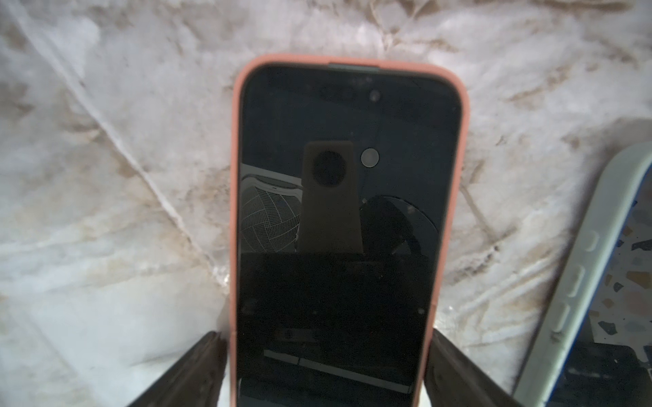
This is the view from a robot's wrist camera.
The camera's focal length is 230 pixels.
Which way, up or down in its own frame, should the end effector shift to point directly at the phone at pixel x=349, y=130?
Up.
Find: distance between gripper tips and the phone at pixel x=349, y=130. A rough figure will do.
About 8 cm.
